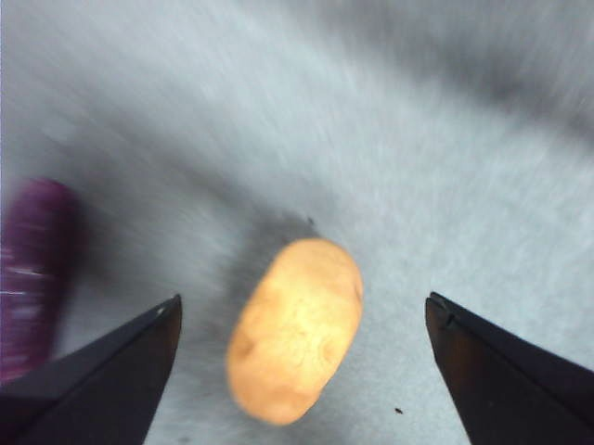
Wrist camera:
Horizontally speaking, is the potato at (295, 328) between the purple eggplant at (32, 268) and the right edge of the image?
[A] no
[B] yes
B
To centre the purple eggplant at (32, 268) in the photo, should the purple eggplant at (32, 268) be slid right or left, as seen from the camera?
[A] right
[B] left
A
